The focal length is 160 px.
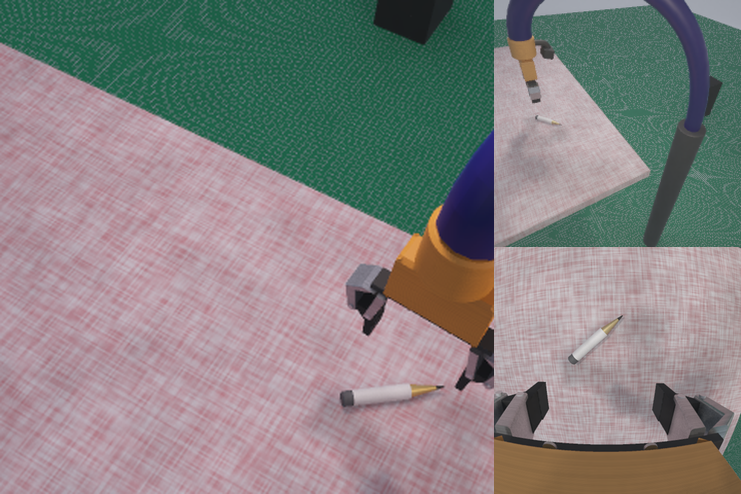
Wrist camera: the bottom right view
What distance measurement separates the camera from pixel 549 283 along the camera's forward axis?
19.3 centimetres

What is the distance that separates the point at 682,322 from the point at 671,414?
0.587ft

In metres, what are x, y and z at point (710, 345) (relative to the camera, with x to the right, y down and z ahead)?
(0.154, -0.041, 0.233)

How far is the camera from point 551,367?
0.23m

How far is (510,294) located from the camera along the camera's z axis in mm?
191

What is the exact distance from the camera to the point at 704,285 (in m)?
0.20

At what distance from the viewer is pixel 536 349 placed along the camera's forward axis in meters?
0.22

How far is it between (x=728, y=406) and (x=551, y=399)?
338 millimetres

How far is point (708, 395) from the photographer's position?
10.29 inches

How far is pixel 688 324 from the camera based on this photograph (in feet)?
0.73

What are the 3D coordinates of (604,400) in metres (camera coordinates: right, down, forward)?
(-0.020, 0.048, 0.252)

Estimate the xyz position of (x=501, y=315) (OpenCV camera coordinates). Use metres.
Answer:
(-0.184, -0.089, 0.200)

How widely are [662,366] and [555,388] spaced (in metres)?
0.17

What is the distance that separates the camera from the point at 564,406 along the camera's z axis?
0.25m

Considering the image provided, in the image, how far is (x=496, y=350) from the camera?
0.22m
